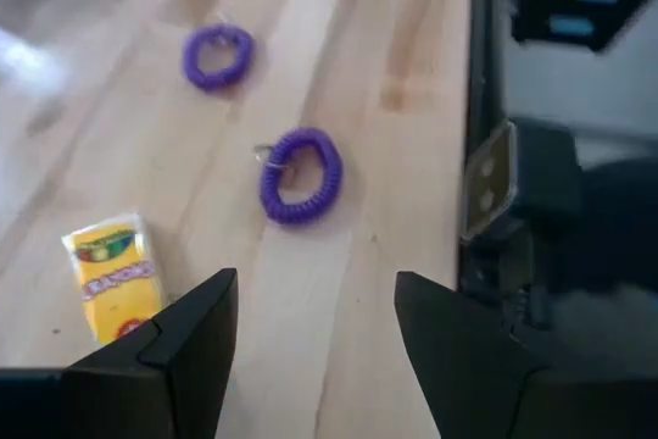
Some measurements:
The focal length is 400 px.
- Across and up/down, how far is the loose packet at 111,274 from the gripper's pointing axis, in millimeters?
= left 84, down 26
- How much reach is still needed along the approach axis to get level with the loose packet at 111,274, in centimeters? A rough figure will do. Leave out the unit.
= 6
